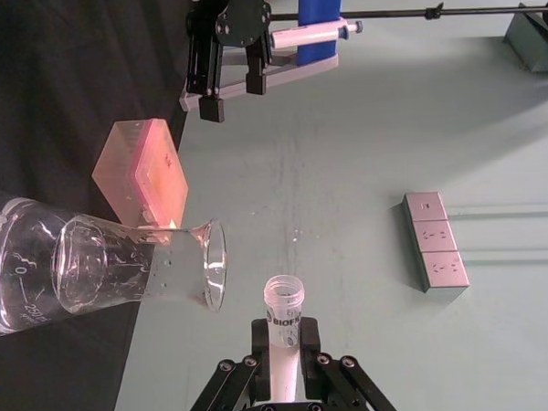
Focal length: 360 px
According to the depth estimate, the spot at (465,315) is 765 mm from the camera.
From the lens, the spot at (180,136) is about 601 mm away.
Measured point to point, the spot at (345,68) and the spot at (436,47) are 365 mm apart.
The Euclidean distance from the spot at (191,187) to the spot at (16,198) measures 829 mm.
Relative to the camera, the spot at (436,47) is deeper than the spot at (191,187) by 333 mm.
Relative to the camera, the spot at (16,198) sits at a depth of 173 mm.
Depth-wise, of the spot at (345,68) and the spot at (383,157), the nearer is the spot at (383,157).
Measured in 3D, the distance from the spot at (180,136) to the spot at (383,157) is 634 mm.
